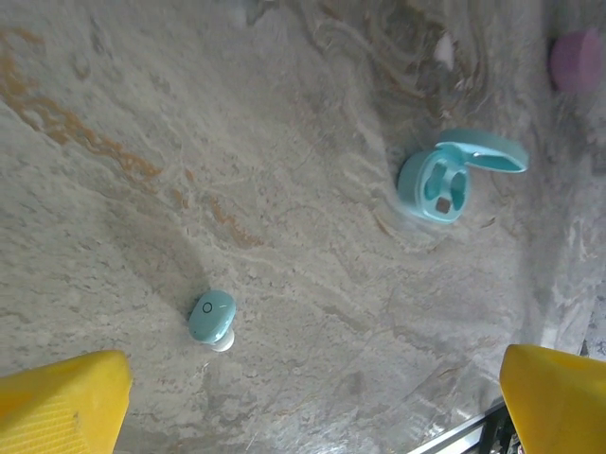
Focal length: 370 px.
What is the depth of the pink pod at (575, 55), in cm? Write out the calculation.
True span ≈ 4.9 cm
Opposite edges: (575, 32), (575, 92)
Apparent span = 92 − 32 = 60 px
Distance from the camera = focal length × true span / apparent span = 370 × 4.9 / 60 = 30.2 cm
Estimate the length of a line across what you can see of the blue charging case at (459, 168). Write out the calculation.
True span ≈ 6.2 cm
Opposite edges: (405, 207), (502, 138)
Apparent span = √((502 − 405)² + (207 − 138)²) = 119 px
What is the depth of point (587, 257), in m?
0.527
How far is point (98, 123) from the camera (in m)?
0.118
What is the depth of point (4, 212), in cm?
10.7
